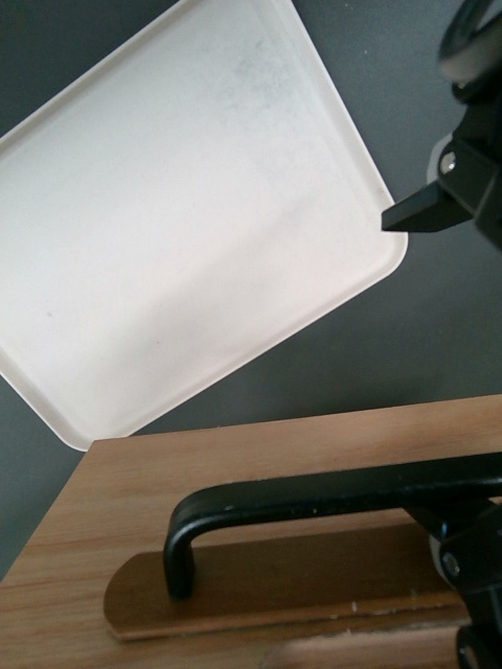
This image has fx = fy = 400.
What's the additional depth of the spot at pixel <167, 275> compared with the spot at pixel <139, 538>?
Something like 20.6 cm.
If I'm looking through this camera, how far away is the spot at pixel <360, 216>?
Roughly 36.0 cm from the viewpoint.
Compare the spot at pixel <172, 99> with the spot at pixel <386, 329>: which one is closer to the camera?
The spot at pixel <172, 99> is in front.
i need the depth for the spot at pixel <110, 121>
Maybe 32.6 cm.
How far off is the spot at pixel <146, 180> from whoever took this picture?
That's 34.1 cm.
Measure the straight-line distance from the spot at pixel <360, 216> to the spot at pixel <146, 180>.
About 18.9 cm, straight-line.
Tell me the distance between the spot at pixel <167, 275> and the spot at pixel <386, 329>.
roughly 21.6 cm
